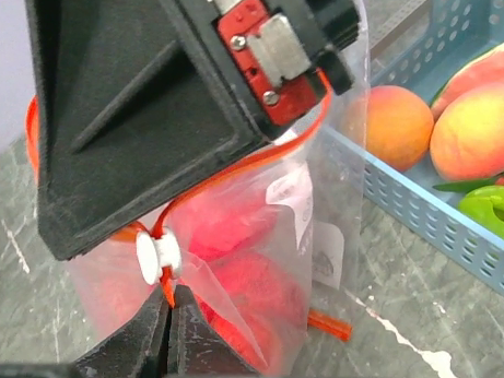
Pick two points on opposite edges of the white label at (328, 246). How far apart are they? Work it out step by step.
True span ≈ 5.1 cm
Endpoints: (328, 224), (328, 285)
Span in pixels = 285 - 224 = 61 px
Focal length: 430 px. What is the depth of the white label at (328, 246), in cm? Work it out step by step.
Depth = focal length · true span / span in pixels = 430 · 5.1 / 61 = 36.0 cm
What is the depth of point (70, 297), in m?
0.46
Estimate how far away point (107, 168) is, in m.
0.11
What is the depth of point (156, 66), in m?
0.09
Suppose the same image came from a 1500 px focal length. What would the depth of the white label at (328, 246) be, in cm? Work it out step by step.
Depth = focal length · true span / span in pixels = 1500 · 5.1 / 61 = 125.4 cm
